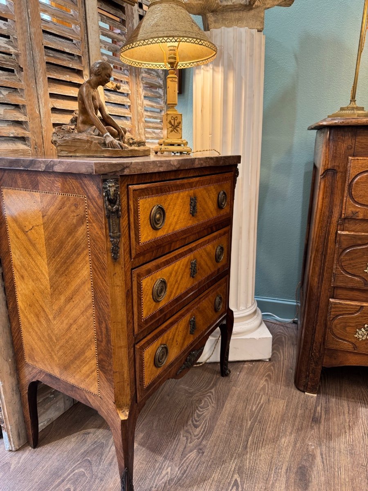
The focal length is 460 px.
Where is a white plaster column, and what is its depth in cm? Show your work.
Location: (242, 137)
Edge pixels: (227, 29), (247, 358)
Span in the image = √((247 - 227)² + (358 - 29)²) = 330 px
Real span ≈ 128.7 cm
Distance = focal length · real span / span in the image = 460 · 128.7 / 330 = 179.4 cm
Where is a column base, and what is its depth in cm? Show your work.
Location: (242, 346)
Edge pixels: (203, 352), (272, 342)
Span in the image = √((272 - 203)² + (352 - 342)²) = 70 px
Real span ≈ 29.5 cm
Distance = focal length · real span / span in the image = 460 · 29.5 / 70 = 193.9 cm
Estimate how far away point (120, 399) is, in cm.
123.2
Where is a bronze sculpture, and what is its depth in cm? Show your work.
Location: (95, 127)
Edge pixels: (90, 66), (100, 156)
Span in the image = √((100 - 90)² + (156 - 66)²) = 91 px
Real span ≈ 24.8 cm
Distance = focal length · real span / span in the image = 460 · 24.8 / 91 = 125.4 cm
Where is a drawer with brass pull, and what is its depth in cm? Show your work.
Location: (178, 334)
Edge pixels: (137, 376), (226, 287)
Span in the image = √((226 - 137)² + (376 - 287)²) = 126 px
Real span ≈ 38.6 cm
Distance = focal length · real span / span in the image = 460 · 38.6 / 126 = 140.9 cm
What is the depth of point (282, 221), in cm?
222.9
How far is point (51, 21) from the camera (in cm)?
146.8
